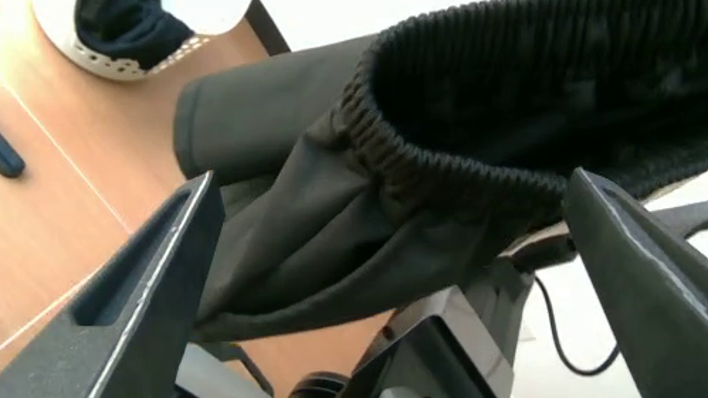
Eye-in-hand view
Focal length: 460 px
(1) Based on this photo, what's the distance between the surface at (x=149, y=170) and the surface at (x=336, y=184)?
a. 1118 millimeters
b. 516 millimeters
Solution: a.
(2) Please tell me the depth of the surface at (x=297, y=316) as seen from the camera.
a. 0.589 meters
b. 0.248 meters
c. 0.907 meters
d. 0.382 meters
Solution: b.
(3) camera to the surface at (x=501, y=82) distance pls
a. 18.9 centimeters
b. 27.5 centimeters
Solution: a.
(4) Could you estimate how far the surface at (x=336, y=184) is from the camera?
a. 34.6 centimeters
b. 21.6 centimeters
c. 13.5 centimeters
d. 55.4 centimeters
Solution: b.
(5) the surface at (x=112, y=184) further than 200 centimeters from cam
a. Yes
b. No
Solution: b.
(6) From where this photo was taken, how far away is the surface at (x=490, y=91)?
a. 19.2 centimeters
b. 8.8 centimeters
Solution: a.
